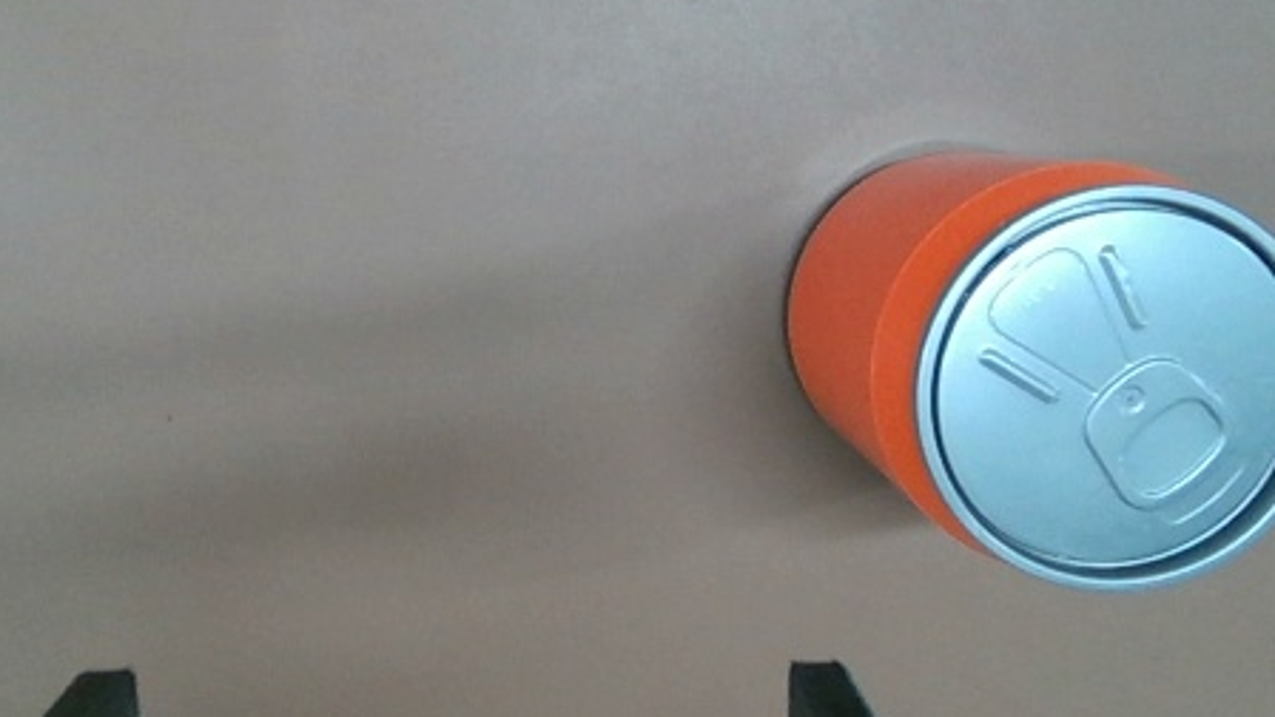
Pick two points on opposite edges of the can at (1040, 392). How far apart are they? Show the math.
Real size: about 16.4 cm
Endpoints: (966, 542), (1150, 173)
Size in pixels = sqrt((1150 - 966)^2 + (542 - 173)^2) = 412 px
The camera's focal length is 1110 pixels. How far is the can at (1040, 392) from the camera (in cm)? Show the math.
Depth = focal length * real size / size in pixels = 1110 * 16.4 / 412 = 44.2 cm
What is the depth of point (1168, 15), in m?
0.610
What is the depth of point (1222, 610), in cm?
66.0
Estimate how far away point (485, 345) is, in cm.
64.3
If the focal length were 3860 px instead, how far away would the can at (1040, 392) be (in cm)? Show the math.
Depth = focal length * real size / size in pixels = 3860 * 16.4 / 412 = 153.7 cm
